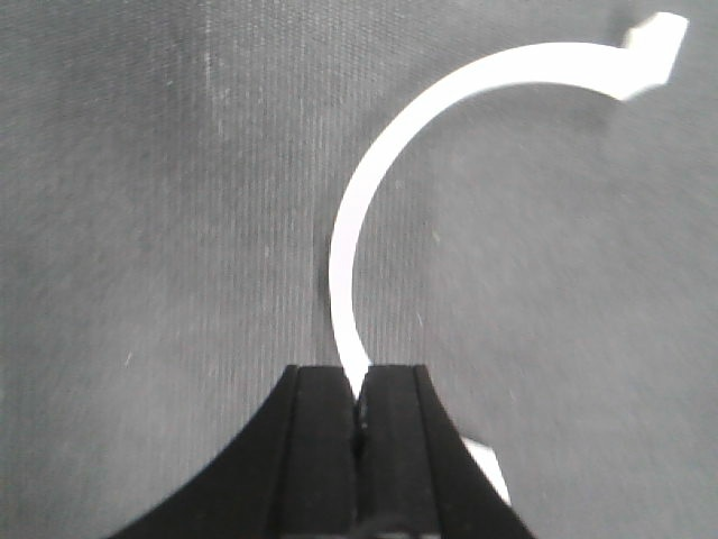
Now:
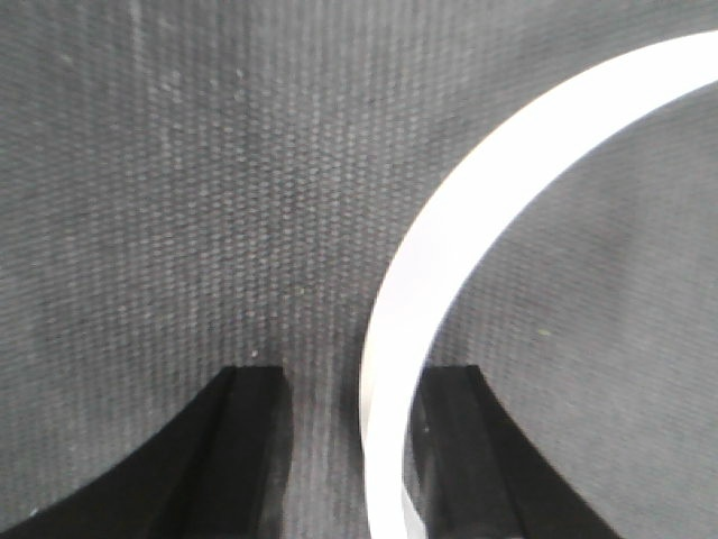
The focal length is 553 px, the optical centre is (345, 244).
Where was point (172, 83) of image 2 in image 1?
[225, 94]
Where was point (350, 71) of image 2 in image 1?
[319, 87]
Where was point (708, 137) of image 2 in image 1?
[518, 120]
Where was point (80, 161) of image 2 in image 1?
[174, 136]
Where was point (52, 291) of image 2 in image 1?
[153, 212]
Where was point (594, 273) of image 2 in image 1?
[464, 200]
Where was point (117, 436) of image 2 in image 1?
[185, 304]
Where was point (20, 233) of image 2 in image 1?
[138, 177]
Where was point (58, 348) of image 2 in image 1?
[154, 247]
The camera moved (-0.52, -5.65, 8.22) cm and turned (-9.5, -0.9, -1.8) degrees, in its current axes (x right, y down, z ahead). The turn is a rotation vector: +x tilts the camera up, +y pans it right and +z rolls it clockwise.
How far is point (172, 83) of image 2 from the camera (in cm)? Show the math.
In image 1: (225, 94)
Lens distortion: small
With the camera's turn undone = (225, 94) rotated by (9.5, 0.9, 1.8) degrees = (233, -13)
Shift in y = -13 - 83 = -96 px
Pixels from centre = -13 - 244 = -257 px
Depth = (focal length * move down - pixels from centre * move ahead) / shift = (553 * (-5.65) - (-257) * 8.22) / (-96) = (-3124.45 - (-2112.54)) / (-96) = -1011.91 / (-96) = 10.5 cm
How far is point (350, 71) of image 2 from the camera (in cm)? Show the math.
In image 1: (319, 87)
Lens distortion: small
With the camera's turn undone = (319, 87) rotated by (9.5, 0.9, 1.8) degrees = (333, -19)
Shift in y = -19 - 71 = -90 px
Pixels from centre = -19 - 244 = -263 px
Depth = (focal length * move down - pixels from centre * move ahead) / shift = (553 * (-5.65) - (-263) * 8.22) / (-90) = (-3124.45 - (-2161.86)) / (-90) = -962.59 / (-90) = 10.7 cm
